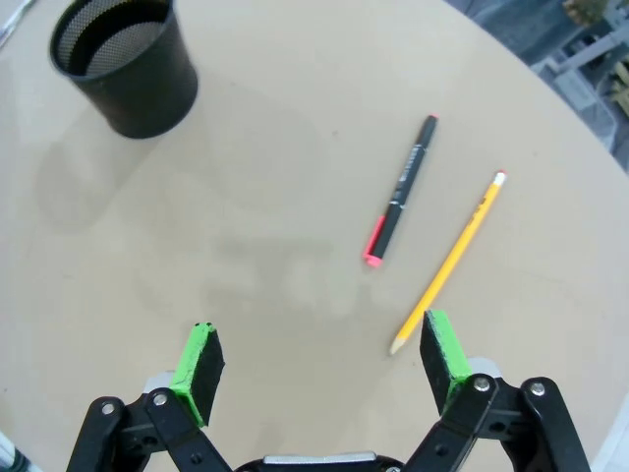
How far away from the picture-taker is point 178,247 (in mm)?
238

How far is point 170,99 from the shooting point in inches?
8.39

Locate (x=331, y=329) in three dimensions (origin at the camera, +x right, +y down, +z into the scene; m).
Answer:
(0.012, 0.062, 0.250)

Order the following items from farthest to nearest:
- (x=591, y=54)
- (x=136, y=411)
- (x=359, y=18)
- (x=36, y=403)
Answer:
(x=591, y=54) → (x=359, y=18) → (x=36, y=403) → (x=136, y=411)

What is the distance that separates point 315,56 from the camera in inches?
10.43

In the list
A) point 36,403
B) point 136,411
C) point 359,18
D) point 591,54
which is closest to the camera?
point 136,411

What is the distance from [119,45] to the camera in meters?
0.20

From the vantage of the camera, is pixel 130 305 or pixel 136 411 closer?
pixel 136 411

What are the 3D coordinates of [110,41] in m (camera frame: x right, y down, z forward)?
(-0.146, -0.144, 0.195)

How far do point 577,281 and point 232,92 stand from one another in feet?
1.19

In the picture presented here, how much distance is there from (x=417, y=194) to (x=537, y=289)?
147 millimetres

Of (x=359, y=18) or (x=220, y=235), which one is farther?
(x=359, y=18)

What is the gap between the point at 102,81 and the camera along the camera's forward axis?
0.15 m

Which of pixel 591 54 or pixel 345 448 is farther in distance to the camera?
pixel 591 54

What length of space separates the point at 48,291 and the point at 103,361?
70mm

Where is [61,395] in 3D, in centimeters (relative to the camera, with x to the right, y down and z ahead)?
(-20.2, 12.1, 21.3)

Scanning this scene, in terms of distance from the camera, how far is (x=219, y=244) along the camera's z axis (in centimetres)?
24.3

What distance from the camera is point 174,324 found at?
234mm

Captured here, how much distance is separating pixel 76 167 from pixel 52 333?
13.1 cm

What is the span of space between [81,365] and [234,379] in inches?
4.81

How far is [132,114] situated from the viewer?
7.95 inches

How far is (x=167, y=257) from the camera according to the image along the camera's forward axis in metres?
0.24

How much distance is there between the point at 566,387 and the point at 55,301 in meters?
0.47
